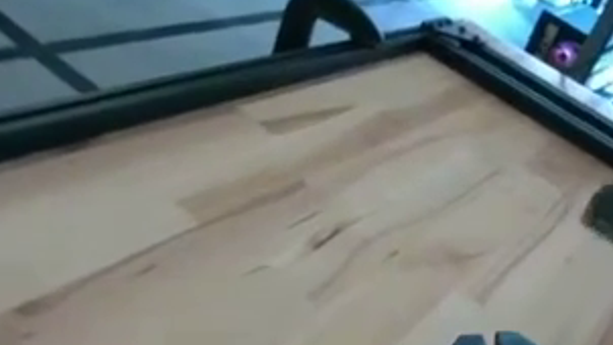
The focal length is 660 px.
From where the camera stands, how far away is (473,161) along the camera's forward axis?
0.566 meters

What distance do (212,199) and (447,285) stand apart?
158mm

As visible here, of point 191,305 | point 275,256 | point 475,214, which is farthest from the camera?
point 475,214

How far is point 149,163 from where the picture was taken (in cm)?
44.0

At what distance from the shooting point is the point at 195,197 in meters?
0.423

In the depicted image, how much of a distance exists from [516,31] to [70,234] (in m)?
3.702

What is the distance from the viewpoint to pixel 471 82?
0.717 metres

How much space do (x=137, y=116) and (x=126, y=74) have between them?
6.385 ft

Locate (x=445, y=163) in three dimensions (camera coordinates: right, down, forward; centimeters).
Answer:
(11.8, -0.8, 54.8)

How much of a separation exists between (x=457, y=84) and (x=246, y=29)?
2.303 meters

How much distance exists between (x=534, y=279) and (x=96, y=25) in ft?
7.750

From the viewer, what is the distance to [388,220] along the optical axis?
45.8cm

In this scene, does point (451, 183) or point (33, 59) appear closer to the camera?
point (451, 183)

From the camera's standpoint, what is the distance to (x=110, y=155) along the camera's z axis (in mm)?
436

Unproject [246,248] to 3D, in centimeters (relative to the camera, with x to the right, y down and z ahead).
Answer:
(-3.3, 4.5, 39.5)

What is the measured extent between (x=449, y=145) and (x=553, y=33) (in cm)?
241.3

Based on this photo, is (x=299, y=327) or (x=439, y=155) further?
(x=439, y=155)

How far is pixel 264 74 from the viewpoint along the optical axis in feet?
1.829

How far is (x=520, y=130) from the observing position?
25.50 inches

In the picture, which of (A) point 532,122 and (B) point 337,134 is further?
(A) point 532,122

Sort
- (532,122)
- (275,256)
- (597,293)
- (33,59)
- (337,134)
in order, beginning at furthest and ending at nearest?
(33,59) > (532,122) > (337,134) > (597,293) > (275,256)

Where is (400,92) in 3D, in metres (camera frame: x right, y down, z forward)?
(0.093, -0.077, 0.642)

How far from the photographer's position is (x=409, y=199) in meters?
0.487
